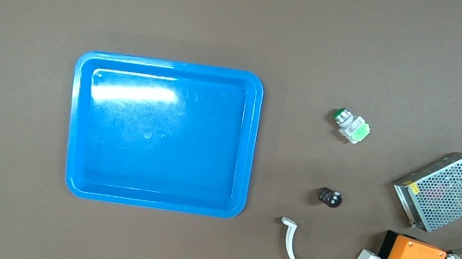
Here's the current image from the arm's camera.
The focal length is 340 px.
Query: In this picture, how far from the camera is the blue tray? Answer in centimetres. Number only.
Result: 61.9
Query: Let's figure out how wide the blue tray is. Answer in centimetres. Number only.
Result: 33.0
